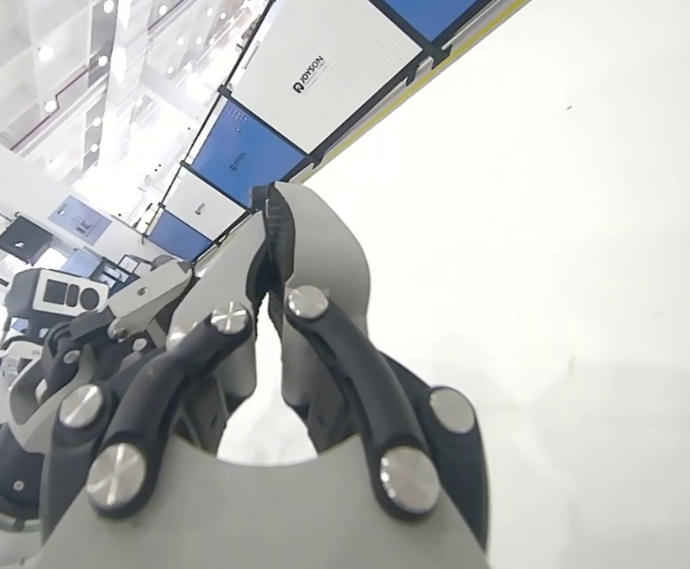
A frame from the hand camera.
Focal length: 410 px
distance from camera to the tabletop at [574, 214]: 0.22 m
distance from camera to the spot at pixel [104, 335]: 0.20 m
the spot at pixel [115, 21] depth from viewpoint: 4.98 m
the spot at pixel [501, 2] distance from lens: 1.89 m
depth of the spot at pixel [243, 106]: 2.85 m
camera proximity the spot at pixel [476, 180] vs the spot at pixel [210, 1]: The spot at pixel [476, 180]
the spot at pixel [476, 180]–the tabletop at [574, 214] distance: 0.09 m
